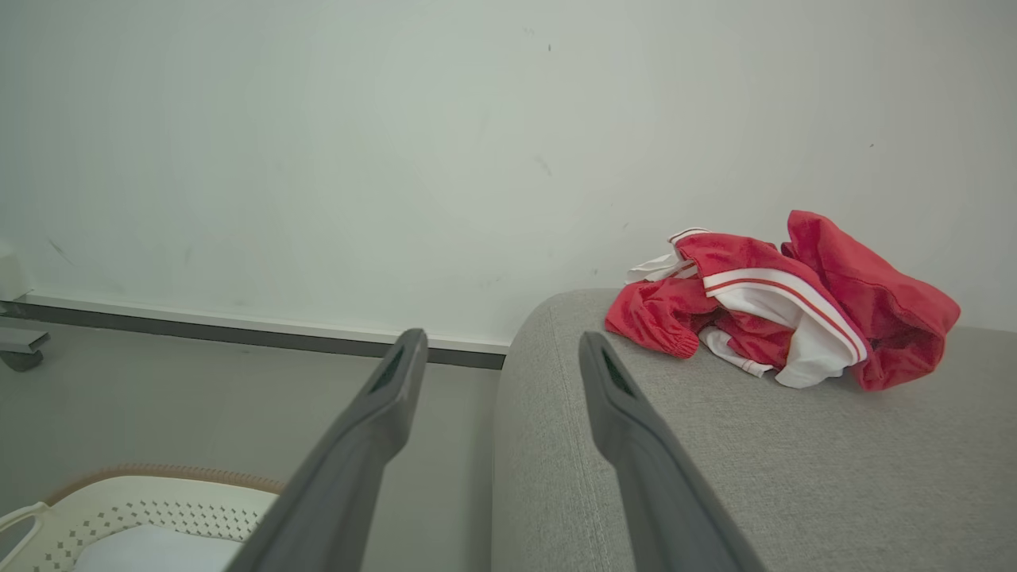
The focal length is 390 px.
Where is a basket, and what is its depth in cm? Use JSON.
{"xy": [195, 501], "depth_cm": 41.7}
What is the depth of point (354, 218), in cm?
68.0
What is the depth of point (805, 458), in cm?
25.1
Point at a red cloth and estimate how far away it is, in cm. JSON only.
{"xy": [662, 311], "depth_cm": 33.6}
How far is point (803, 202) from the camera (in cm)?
65.9
